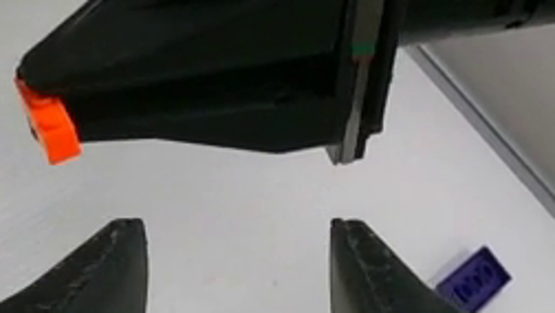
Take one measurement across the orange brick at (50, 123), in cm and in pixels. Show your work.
Real span ≈ 1.9 cm
Edges: (34, 90), (69, 159)
Span in pixels = √((69 - 34)² + (159 - 90)²) = 77 px
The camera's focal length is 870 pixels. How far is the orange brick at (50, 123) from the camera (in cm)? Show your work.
Depth = focal length · real span / span in pixels = 870 · 1.9 / 77 = 21.5 cm
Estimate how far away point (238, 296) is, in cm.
50.6
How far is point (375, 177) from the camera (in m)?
0.627
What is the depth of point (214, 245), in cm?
51.7
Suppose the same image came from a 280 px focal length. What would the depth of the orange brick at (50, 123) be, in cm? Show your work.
Depth = focal length · real span / span in pixels = 280 · 1.9 / 77 = 6.9 cm
